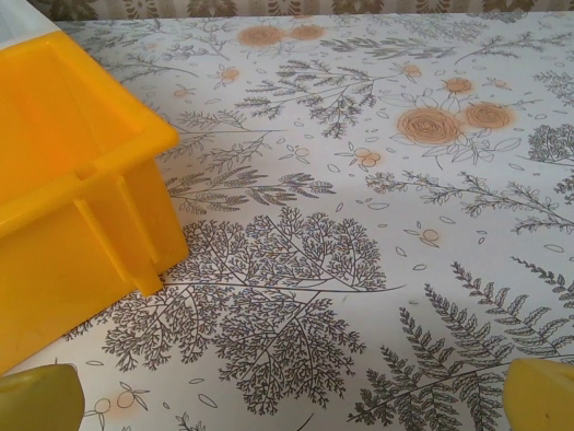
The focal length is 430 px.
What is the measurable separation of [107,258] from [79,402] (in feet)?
0.286

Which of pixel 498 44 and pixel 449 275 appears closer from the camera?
pixel 449 275

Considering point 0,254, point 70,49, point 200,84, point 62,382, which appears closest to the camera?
point 62,382

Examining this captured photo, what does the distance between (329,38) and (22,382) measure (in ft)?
1.152

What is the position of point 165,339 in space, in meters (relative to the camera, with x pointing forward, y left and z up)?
(0.186, 0.053, -0.054)

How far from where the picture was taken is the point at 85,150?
25.0cm

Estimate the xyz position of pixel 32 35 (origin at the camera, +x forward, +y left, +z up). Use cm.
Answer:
(21.8, 13.1, 9.2)

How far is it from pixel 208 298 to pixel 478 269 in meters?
0.129

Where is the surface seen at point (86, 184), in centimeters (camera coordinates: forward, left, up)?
(14.4, 6.8, 1.1)

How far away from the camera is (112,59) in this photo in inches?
14.29

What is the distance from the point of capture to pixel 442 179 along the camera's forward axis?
0.244 meters

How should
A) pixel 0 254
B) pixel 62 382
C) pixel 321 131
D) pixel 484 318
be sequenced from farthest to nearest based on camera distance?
1. pixel 321 131
2. pixel 484 318
3. pixel 0 254
4. pixel 62 382

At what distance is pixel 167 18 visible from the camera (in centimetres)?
42.6

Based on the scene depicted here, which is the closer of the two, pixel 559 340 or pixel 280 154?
pixel 559 340

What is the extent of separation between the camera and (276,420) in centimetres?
16.1

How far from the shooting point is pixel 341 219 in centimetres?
22.8

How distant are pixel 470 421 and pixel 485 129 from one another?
185 millimetres

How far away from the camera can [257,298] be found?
19.8 cm

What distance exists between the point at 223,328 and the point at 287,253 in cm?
4.9

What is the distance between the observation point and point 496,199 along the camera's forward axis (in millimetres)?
231

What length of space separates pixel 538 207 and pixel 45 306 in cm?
24.1

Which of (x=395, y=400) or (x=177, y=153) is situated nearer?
(x=395, y=400)

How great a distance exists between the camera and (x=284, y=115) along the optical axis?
29.4cm
